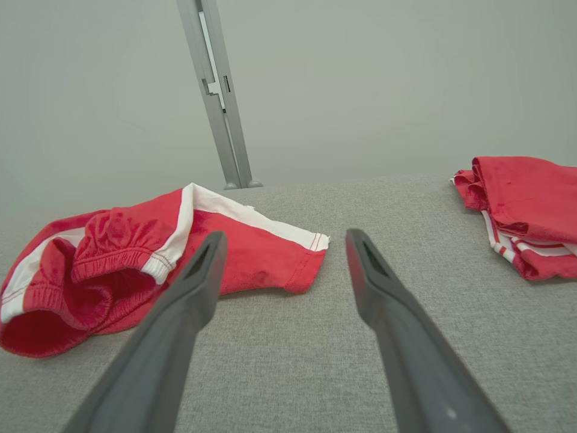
(1) Identify whichever of the spot at pixel (262, 245) and the spot at pixel (21, 76) lies farther from the camera.
Solution: spot at pixel (21, 76)
(2) What distance is the spot at pixel (267, 355) from the camera at? (Unit: cm) Digits only.
Solution: 20.5
(3) Length of the straight line joining the spot at pixel (141, 64) and the spot at pixel (262, 245)? (Unit: cm) Digits only.
Solution: 62.4
(4) Tell me the distance between the spot at pixel (574, 242) and the spot at pixel (278, 65). (Unit: cm) Digits only.
Solution: 59.4
(5) Quick one: depth of the spot at pixel (313, 151)? (Unit: cm) Digits only.
Solution: 74.4
